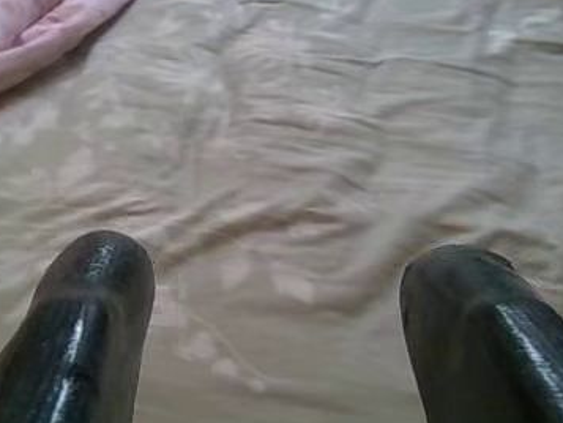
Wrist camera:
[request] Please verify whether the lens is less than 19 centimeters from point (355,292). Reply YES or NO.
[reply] NO
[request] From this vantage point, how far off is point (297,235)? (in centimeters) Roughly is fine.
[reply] It's 48 centimeters away.
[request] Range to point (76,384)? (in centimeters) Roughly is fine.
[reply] It's 6 centimeters away.
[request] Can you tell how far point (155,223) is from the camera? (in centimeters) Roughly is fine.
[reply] Point (155,223) sits about 47 centimeters away.
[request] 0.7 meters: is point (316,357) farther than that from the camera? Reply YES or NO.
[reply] NO
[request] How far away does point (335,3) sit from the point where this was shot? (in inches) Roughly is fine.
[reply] I'd say 29 inches.
